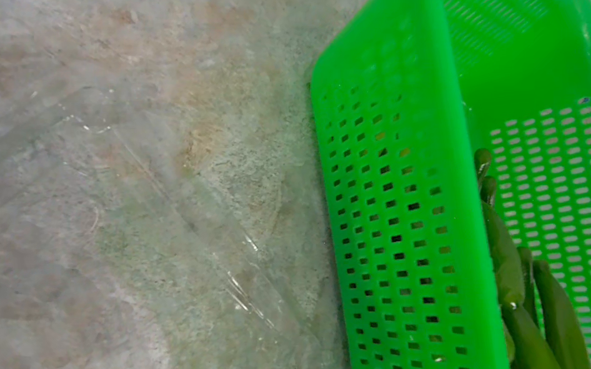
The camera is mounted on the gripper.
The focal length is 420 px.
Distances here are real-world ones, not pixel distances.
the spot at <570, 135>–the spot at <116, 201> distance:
338 mm
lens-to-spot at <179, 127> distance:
192 mm
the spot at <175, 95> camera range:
193 mm
